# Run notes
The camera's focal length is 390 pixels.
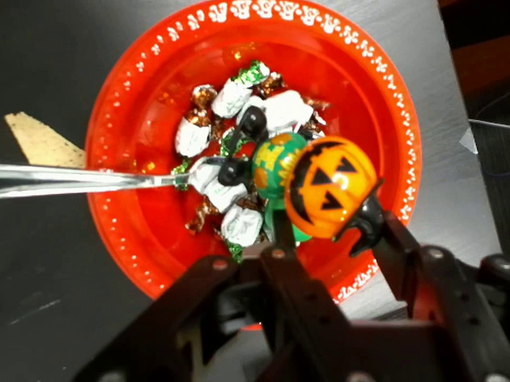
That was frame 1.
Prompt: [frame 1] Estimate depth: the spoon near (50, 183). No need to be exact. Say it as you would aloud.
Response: one hundred sixty-three millimetres

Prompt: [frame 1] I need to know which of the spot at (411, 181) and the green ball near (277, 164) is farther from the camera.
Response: the spot at (411, 181)

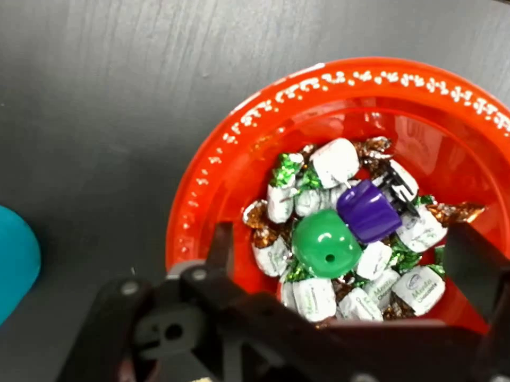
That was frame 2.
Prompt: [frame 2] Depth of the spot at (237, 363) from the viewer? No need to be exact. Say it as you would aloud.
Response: ninety-nine millimetres

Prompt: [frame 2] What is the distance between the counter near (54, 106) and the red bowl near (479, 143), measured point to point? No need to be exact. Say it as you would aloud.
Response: two hundred ten millimetres

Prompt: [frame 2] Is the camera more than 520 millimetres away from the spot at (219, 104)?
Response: no

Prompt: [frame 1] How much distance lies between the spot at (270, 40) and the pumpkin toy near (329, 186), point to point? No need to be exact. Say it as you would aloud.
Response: ninety-six millimetres

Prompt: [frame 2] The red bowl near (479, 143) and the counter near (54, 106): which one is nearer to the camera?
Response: the red bowl

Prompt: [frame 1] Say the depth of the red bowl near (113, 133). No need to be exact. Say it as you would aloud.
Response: one hundred eighty-six millimetres

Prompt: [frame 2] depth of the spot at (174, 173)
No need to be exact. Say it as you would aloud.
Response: two hundred eighteen millimetres

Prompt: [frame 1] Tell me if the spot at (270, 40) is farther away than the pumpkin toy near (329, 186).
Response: yes

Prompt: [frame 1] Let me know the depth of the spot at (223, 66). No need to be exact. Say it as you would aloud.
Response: two hundred thirteen millimetres

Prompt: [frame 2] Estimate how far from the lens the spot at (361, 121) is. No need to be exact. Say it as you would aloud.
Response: one hundred eighty-six millimetres

